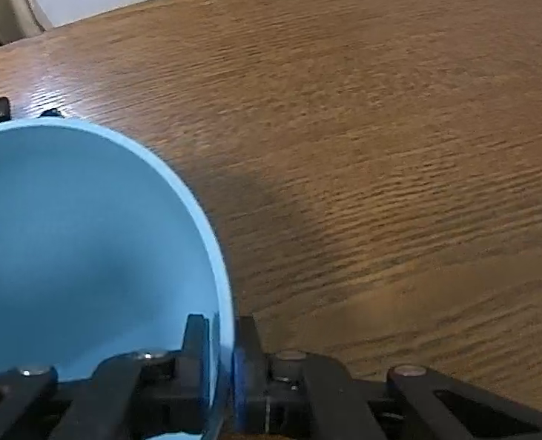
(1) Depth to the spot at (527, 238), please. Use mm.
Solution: 232
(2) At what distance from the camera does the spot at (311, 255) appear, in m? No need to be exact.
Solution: 0.24
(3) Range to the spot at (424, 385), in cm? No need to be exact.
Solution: 8
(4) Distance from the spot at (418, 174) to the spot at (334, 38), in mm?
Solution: 93
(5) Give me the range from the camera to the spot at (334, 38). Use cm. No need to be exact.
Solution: 29
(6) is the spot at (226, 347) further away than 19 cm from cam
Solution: No
